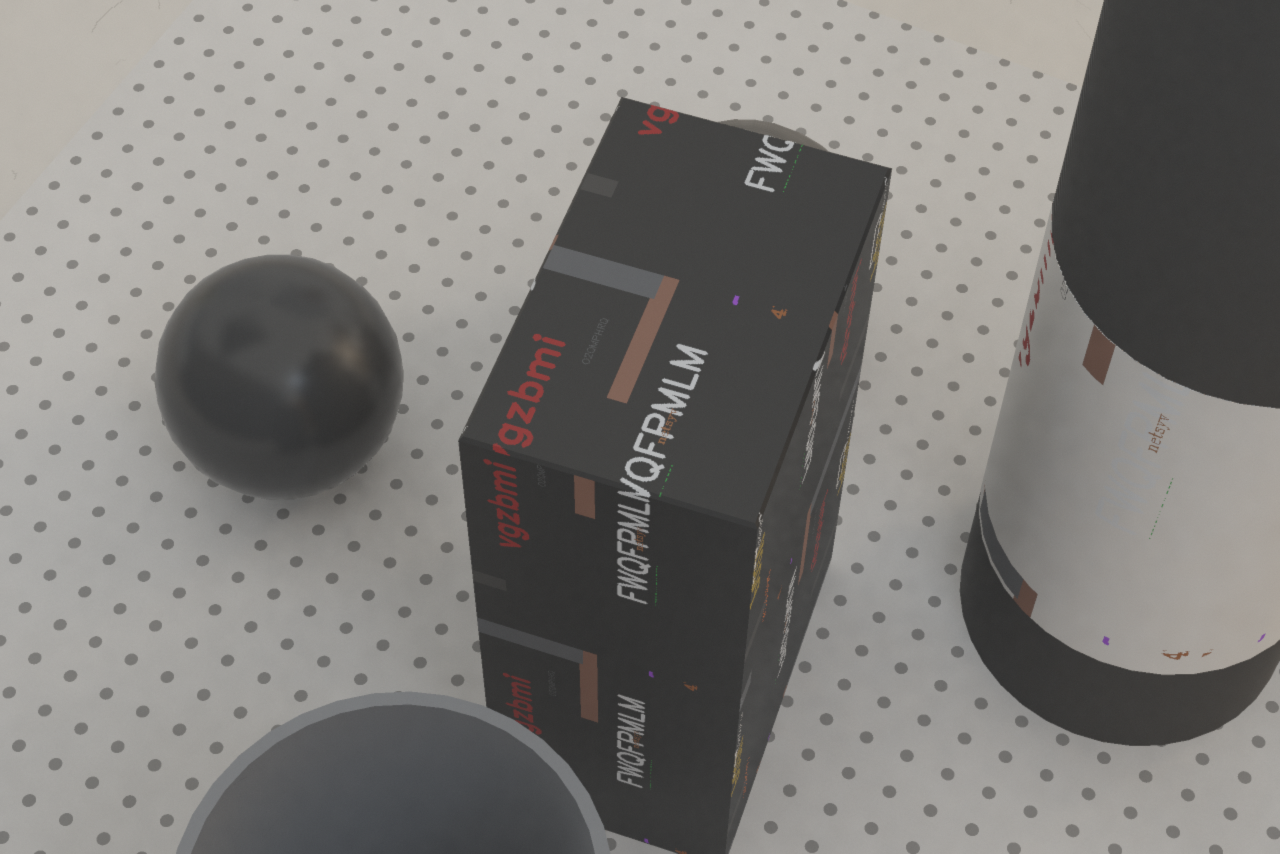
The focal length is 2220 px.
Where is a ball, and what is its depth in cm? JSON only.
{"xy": [279, 376], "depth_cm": 57.1}
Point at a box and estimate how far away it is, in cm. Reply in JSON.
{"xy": [671, 461], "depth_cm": 43.3}
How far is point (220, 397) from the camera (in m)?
0.573
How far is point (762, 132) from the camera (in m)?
0.605
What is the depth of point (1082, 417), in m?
0.487
